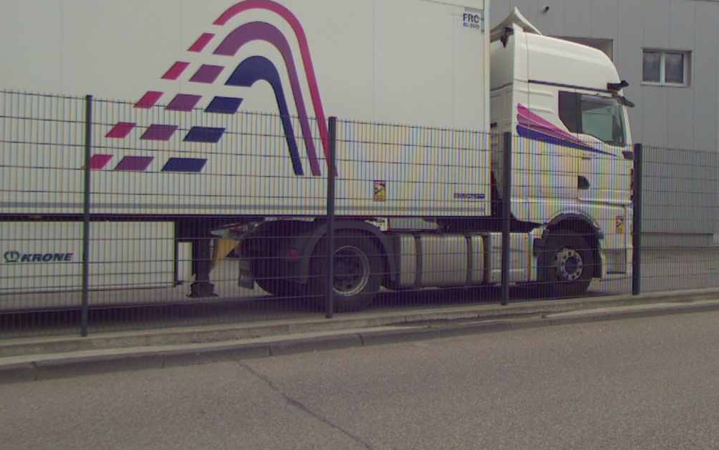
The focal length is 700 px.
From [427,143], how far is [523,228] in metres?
1.94

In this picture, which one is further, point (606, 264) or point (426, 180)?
point (606, 264)

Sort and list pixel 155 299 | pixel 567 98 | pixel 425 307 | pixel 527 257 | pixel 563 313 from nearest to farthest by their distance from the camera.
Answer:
pixel 425 307 < pixel 563 313 < pixel 155 299 < pixel 527 257 < pixel 567 98

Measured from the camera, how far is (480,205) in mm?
9490

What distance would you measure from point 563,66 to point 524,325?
4.18 m

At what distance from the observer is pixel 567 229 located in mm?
10245

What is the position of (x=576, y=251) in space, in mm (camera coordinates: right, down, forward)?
(3189, 370, 10334)

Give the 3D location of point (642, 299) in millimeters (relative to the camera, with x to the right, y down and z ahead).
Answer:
(3908, 990, 9766)

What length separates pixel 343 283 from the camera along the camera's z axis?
8713 mm

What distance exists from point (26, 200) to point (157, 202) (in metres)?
1.27

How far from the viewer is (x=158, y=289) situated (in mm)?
10627

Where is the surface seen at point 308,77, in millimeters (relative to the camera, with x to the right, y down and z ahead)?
(-599, -1685, 8283)

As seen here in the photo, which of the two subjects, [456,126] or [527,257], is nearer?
[456,126]

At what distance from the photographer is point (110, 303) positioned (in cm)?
887

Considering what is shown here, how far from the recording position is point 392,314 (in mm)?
7947

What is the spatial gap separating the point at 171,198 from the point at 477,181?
405 cm

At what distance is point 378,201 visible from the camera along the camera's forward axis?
8.80m

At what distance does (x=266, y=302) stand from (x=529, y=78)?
4.84 meters

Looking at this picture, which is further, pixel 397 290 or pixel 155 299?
pixel 397 290

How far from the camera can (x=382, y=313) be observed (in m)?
7.86

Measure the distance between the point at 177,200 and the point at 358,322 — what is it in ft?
7.72

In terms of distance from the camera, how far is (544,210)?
10.1 meters

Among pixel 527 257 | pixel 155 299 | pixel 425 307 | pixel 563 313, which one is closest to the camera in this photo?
pixel 425 307
